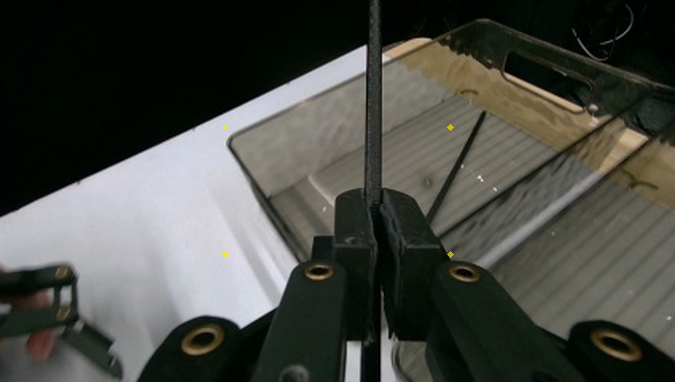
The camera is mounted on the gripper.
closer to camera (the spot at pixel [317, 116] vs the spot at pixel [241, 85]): The spot at pixel [317, 116]
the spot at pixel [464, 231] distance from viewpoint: 184 millimetres
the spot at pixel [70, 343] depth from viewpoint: 179 millimetres
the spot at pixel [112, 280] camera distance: 275 millimetres
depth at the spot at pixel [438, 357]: 70 millimetres
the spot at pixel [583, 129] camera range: 284 millimetres
